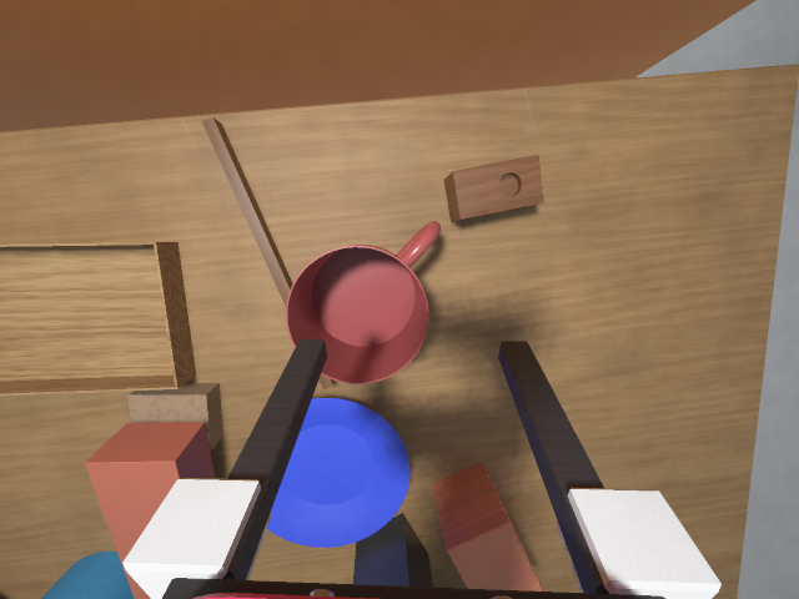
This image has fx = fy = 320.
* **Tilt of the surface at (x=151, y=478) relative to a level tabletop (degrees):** 9 deg
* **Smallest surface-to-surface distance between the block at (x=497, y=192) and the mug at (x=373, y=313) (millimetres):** 19mm
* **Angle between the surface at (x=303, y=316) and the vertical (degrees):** 0 deg
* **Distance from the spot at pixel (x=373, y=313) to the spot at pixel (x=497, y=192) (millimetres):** 140mm
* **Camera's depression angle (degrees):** 79 deg
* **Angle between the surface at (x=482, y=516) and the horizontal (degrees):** 90 deg
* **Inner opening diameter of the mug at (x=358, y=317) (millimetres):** 90mm
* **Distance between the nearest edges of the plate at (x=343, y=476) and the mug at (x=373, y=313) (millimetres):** 45mm
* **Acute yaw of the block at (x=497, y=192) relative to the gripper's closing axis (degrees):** 11 deg
